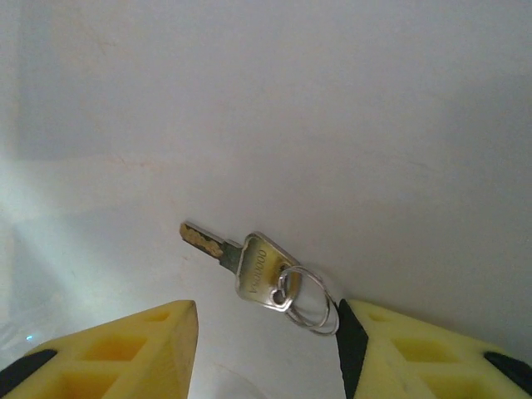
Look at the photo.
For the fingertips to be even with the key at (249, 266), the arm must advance 2cm.
